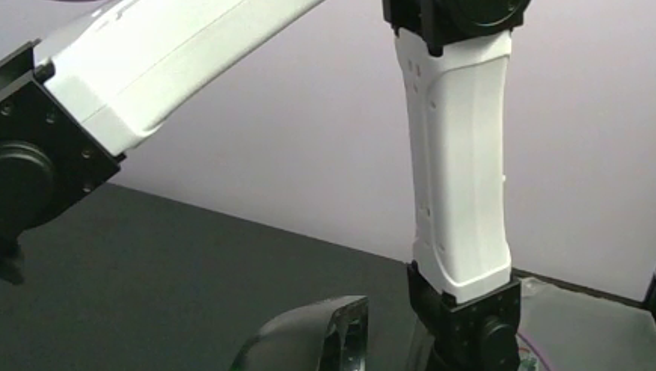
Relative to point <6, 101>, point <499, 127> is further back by 11.3 cm.
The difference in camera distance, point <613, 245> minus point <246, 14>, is 46.3 cm.
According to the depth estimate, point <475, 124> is 39.5 cm from the camera.
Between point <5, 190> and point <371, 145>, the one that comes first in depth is point <5, 190>.
